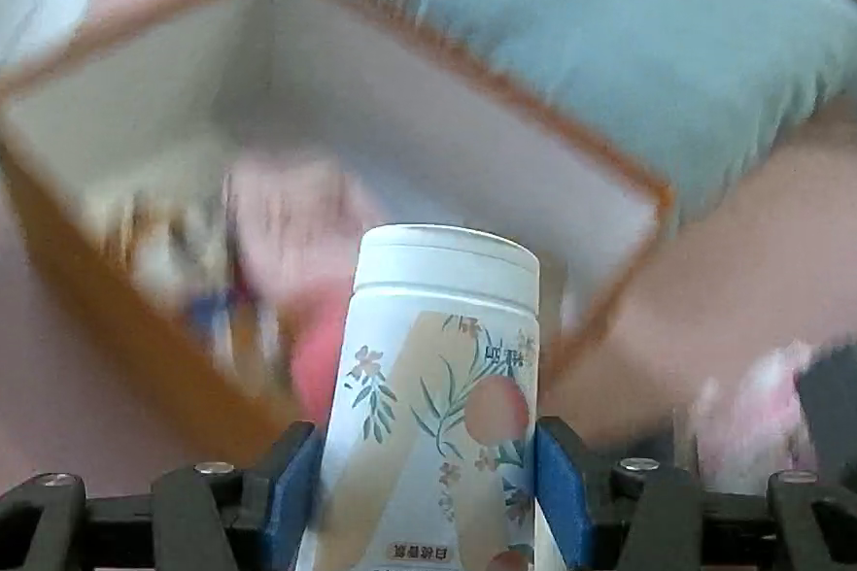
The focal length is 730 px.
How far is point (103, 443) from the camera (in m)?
0.312
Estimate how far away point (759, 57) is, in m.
0.454
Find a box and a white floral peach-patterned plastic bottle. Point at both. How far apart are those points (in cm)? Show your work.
Box: at (267, 54), depth: about 43.2 cm
White floral peach-patterned plastic bottle: at (418, 541), depth: about 11.6 cm
Gap across the image: about 20.6 cm
Depth gap = 43.2 - 11.6 = 31.6 cm
Distance = sqrt(gap across the image^2 + depth gap^2) = sqrt(20.6^2 + 31.6^2) = 37.7 cm
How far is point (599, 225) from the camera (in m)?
0.350
